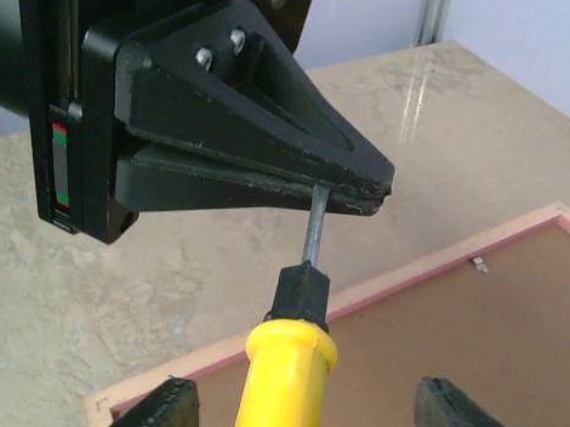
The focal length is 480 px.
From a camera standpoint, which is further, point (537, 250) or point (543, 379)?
point (537, 250)

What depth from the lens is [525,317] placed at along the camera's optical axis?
14.30 inches

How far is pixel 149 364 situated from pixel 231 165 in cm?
24.9

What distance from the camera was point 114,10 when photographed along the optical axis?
0.425 ft

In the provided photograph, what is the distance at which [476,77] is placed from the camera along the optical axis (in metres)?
0.645

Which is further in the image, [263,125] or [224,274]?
[224,274]

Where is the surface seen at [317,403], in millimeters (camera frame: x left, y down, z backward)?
(-6, 35, -85)

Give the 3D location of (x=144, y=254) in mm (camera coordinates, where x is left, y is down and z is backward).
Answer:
(121, 36, -416)

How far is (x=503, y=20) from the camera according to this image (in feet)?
2.069

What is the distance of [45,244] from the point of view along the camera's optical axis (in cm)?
42.4

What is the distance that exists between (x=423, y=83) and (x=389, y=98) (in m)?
0.067

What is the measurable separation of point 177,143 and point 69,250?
13.14 inches

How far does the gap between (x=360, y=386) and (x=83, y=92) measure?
0.872 ft

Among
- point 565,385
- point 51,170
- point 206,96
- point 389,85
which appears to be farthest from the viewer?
point 389,85

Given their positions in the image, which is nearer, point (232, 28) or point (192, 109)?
point (192, 109)

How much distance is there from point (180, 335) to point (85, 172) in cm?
24.1

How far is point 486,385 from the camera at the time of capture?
32.1 centimetres

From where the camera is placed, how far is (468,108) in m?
0.589

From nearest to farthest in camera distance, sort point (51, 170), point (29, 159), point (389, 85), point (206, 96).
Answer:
point (206, 96) → point (51, 170) → point (29, 159) → point (389, 85)

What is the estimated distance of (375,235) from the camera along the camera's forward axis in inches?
16.95

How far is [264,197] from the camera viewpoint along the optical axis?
0.142 meters

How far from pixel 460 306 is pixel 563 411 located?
100mm

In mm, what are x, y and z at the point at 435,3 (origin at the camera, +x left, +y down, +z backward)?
(-224, -311, -709)
